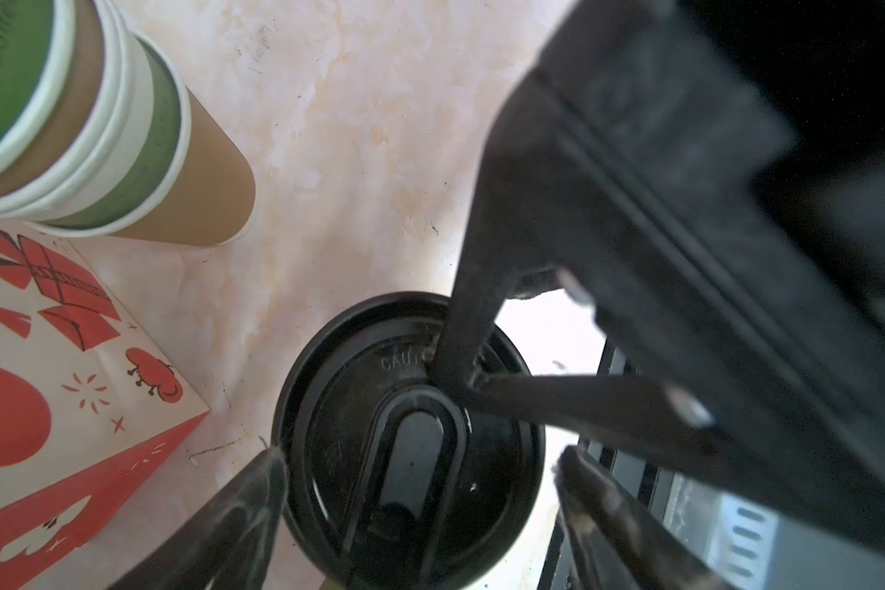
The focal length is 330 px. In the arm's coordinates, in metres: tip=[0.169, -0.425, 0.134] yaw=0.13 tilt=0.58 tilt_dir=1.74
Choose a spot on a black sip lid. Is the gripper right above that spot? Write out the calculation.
Black sip lid: pixel (349, 408)
Spot straight below the gripper: (415, 466)
Offset right in the picture ~ -0.023 m
Offset up in the picture ~ 0.013 m
Picture right, in the arm's axes = (cos(yaw), sin(yaw)) = (cos(0.13), sin(0.13)) = (0.992, 0.130)
Picture up, in the arm's axes = (-sin(yaw), cos(yaw)) = (-0.130, 0.992)
Move = offset right * picture right + offset up * picture up = -0.023 * (0.992, 0.130) + 0.013 * (-0.130, 0.992) = (-0.025, 0.010) m
Goal = tip + move = (0.169, -0.425) + (-0.025, 0.010) = (0.144, -0.415) m
Distance to move = sqrt((-0.025)**2 + 0.010**2) = 0.027 m
Lined up (within 0.02 m)? 0.027 >= 0.02, so no
